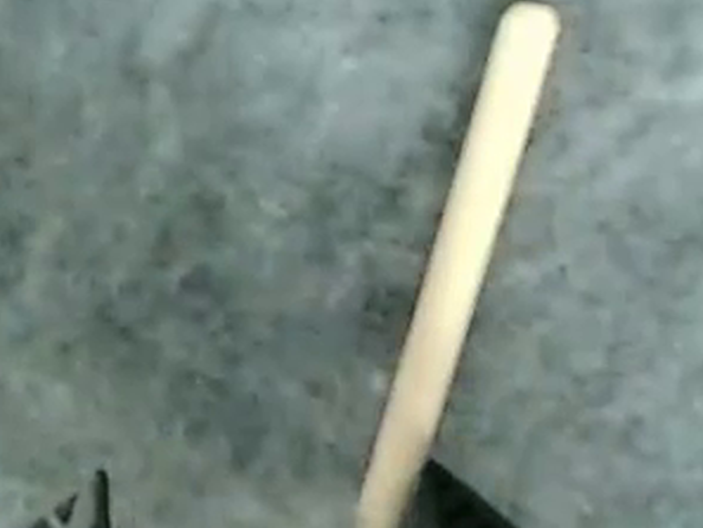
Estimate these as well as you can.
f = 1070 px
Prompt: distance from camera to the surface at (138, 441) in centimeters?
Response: 12.3 cm

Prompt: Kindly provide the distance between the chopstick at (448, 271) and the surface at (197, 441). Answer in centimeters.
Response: 3.5 cm

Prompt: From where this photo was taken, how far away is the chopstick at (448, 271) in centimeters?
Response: 11.7 cm

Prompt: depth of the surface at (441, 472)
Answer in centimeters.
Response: 12.1 cm

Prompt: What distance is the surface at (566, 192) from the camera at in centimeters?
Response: 11.6 cm

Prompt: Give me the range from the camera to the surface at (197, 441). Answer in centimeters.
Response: 12.3 cm

